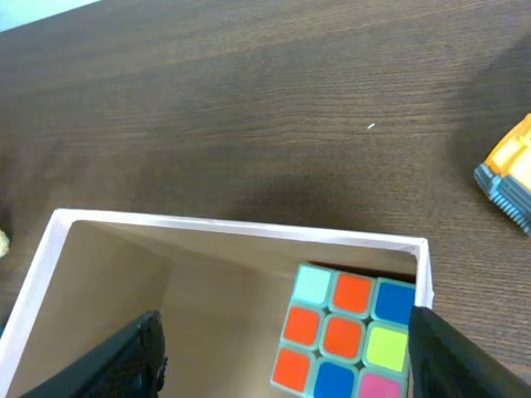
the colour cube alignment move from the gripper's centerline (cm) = 2.9 right / 4.9 down
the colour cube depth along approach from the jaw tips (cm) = 4.0
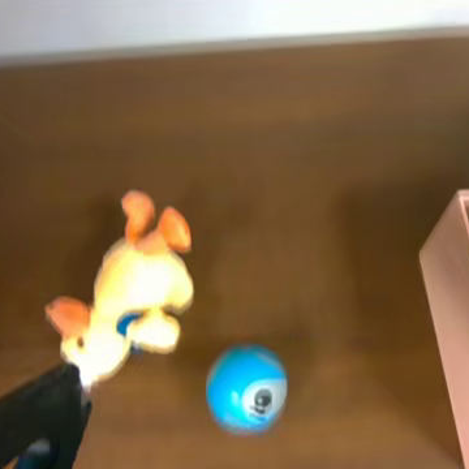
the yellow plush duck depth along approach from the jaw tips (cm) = 20.4
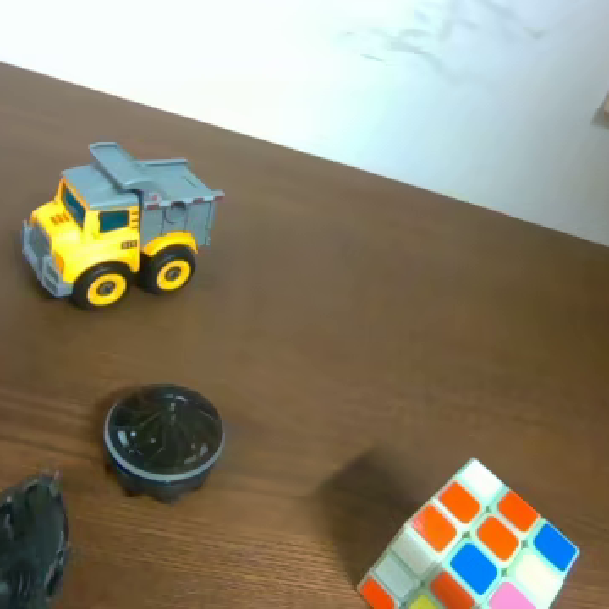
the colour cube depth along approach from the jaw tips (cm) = 7.5
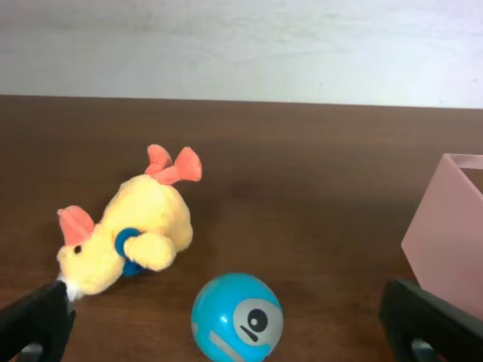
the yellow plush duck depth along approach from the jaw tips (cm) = 14.4
